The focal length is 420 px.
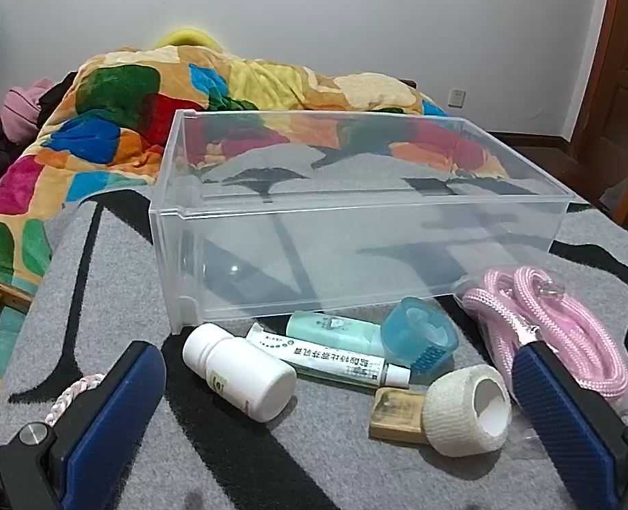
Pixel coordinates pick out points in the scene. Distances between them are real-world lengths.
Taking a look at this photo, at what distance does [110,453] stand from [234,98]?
84.5 centimetres

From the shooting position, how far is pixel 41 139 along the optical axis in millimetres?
611

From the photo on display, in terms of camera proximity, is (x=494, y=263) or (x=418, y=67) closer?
(x=494, y=263)

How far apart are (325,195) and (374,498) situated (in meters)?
0.263

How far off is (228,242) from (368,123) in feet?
0.642

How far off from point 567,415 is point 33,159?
0.694 metres

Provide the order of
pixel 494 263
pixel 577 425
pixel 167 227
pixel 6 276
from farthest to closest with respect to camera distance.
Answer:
pixel 6 276 → pixel 494 263 → pixel 167 227 → pixel 577 425

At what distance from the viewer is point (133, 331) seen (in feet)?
0.707

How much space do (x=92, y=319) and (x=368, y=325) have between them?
0.515 feet

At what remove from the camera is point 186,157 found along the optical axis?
31.7cm

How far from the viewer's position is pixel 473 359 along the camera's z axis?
0.216 metres

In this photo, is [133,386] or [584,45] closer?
[133,386]

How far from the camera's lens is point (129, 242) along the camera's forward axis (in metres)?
0.283

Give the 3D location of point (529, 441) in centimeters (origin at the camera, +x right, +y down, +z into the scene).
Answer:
(10.1, 9.2, 16.8)

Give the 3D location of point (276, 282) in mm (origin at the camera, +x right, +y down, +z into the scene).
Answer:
(-20, 15, 219)

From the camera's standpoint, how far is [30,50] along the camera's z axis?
1.308m

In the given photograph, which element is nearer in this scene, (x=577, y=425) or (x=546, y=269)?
(x=577, y=425)

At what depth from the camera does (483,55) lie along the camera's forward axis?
1.816 metres

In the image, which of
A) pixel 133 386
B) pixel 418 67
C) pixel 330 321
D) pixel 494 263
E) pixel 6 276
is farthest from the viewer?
pixel 418 67

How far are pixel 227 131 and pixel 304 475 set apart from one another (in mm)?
254

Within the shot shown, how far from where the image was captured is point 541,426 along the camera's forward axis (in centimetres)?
8.4

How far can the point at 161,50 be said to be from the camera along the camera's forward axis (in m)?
0.775

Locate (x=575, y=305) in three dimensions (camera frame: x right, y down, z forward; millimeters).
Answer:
(161, 34, 222)
